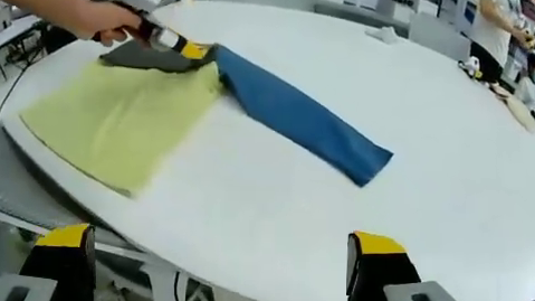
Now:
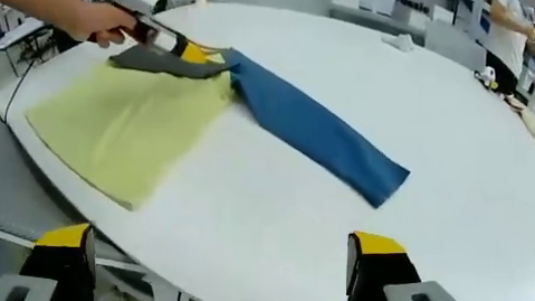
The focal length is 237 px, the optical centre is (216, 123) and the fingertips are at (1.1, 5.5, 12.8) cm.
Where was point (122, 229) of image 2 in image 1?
[121, 217]
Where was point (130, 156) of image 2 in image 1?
[125, 148]
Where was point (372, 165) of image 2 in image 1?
[356, 148]
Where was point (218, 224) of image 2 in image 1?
[213, 208]
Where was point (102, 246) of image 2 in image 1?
[102, 233]
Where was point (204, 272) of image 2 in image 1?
[207, 256]
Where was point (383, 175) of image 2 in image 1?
[368, 158]
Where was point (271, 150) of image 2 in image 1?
[261, 139]
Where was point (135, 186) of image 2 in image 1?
[133, 175]
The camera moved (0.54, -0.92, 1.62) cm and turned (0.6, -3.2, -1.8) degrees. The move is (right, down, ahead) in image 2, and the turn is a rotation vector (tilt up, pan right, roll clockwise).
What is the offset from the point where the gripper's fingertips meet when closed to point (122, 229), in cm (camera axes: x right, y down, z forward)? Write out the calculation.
Same point in image 1: (121, 217)
Lens distortion: too large to triangulate
Depth: about 20.2 cm
Right of the camera: about -9.3 cm
Down from the camera: about 10.4 cm
From the fingertips = (right, down, depth) - fingertips = (-9.3, 10.4, 20.2) - (1.1, 5.5, 12.8) = (-10.4, 4.9, 7.4) cm
Would closing now pinch that exact spot? no
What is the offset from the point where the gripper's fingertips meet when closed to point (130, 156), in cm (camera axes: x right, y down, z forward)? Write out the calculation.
Same point in image 1: (125, 148)
Lens distortion: small
Corrected for the turn = (125, 148) rotated by (-0.6, 3.2, 1.8) degrees = (139, 147)
Shift in x = 139 - 130 = 9 px, too small to triangulate
Depth: about 28.2 cm
Right of the camera: about -10.9 cm
Down from the camera: about 4.1 cm
From the fingertips = (right, down, depth) - fingertips = (-10.9, 4.1, 28.2) - (1.1, 5.5, 12.8) = (-12.0, -1.4, 15.4) cm
Would closing now pinch that exact spot? no
